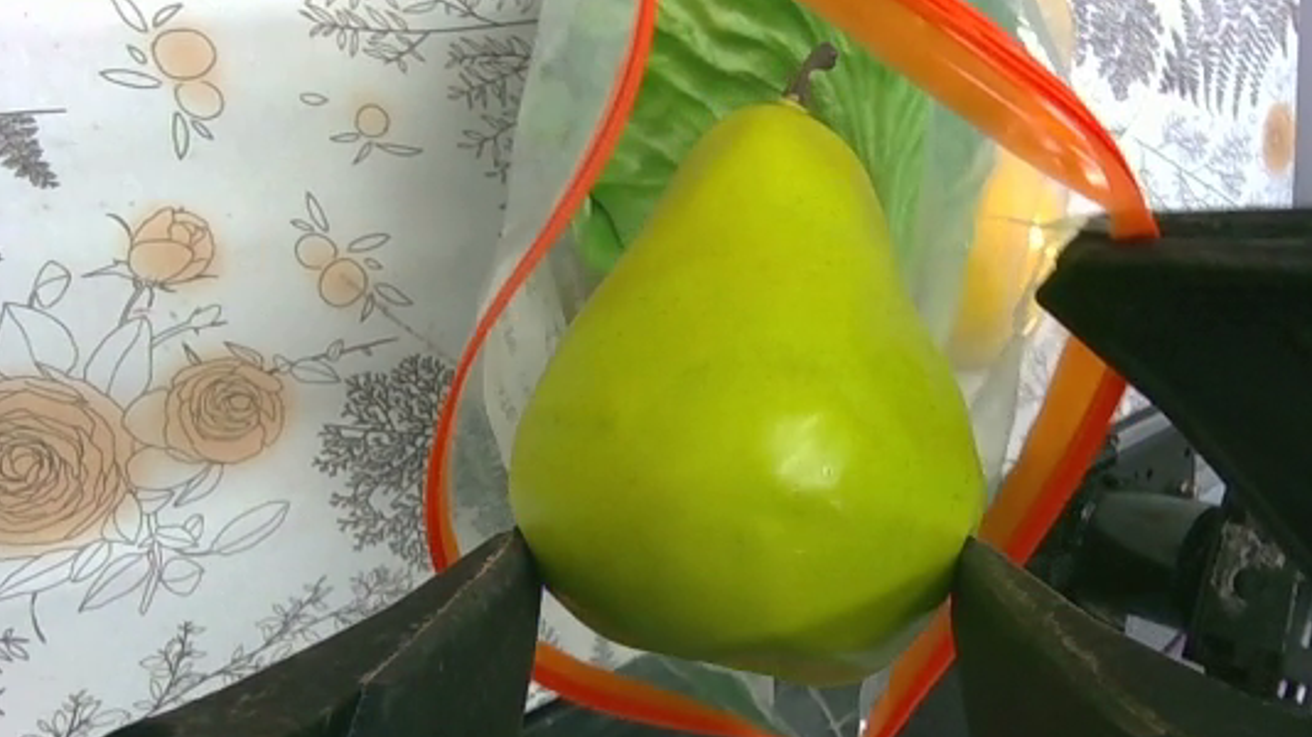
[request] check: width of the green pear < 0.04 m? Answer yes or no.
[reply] no
